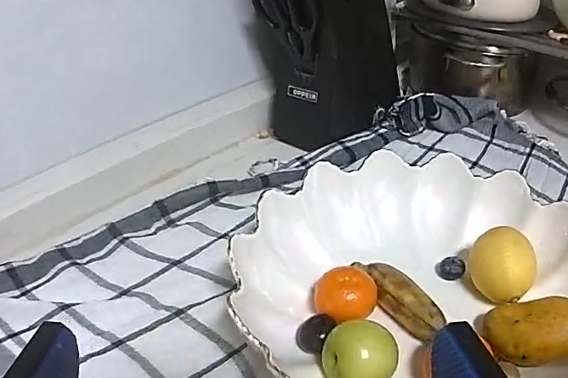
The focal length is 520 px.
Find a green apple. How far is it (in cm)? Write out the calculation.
Position in the image: (361, 348)
Opposite edges: (321, 356), (398, 356)
Apparent size = 398 - 321 = 77 px
Real size ≈ 4.8 cm
Depth = focal length × real size / apparent size = 520 × 4.8 / 77 = 32.4 cm
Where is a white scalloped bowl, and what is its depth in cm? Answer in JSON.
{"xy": [389, 211], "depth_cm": 45.3}
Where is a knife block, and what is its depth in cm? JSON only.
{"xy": [333, 104], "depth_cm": 57.3}
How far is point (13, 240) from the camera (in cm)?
46.8
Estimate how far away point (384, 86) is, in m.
0.632
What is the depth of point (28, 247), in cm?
47.8
